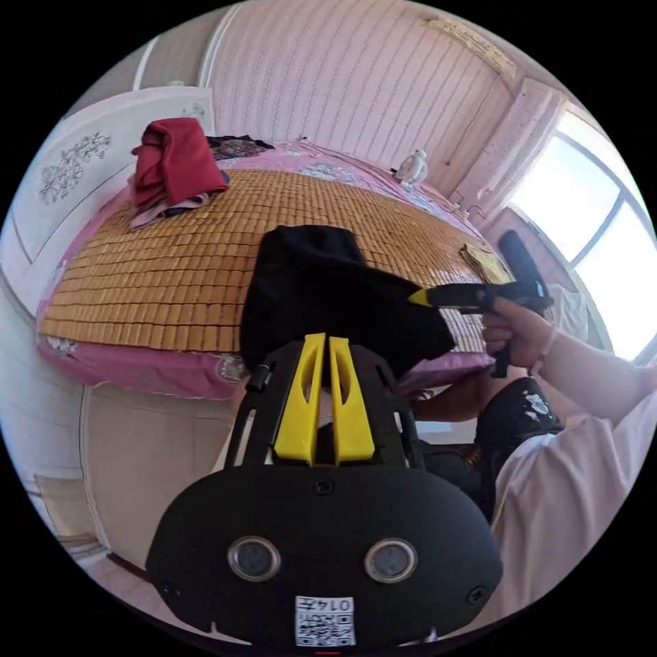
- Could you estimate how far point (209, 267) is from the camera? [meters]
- Approx. 0.326 m
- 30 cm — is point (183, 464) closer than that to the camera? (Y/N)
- N
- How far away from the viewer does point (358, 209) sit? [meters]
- Approx. 0.644 m
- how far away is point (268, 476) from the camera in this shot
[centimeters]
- Approx. 4.7 cm
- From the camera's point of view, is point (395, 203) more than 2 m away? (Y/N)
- N
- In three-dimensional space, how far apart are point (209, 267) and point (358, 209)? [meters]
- Approx. 0.584 m
